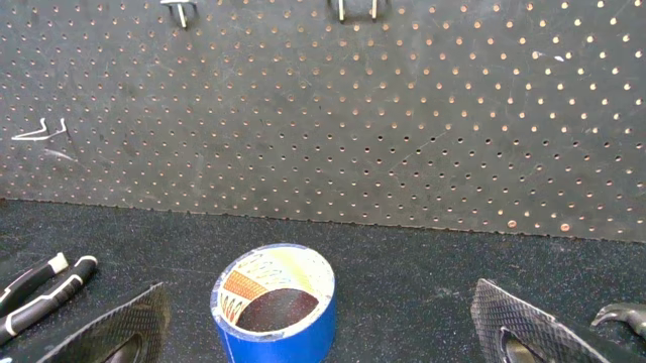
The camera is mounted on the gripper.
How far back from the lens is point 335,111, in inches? 13.1 in
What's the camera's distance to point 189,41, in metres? 0.330 m
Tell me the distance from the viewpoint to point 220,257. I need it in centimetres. 34.6 cm
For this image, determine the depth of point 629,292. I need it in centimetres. 28.3 cm
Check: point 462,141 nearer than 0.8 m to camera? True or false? True
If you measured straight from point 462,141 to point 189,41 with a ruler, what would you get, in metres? 0.289 m
